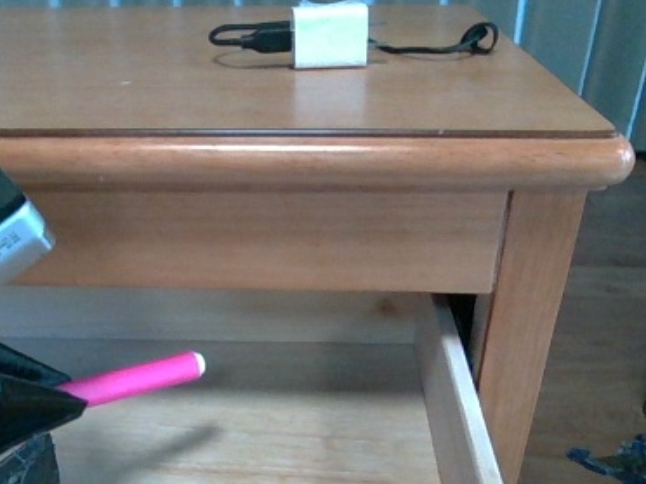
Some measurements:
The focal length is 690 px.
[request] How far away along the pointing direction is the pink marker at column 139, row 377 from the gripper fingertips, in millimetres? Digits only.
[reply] 206
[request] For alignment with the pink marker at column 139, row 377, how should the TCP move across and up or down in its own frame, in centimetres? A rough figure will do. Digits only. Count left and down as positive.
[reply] [8, 14]
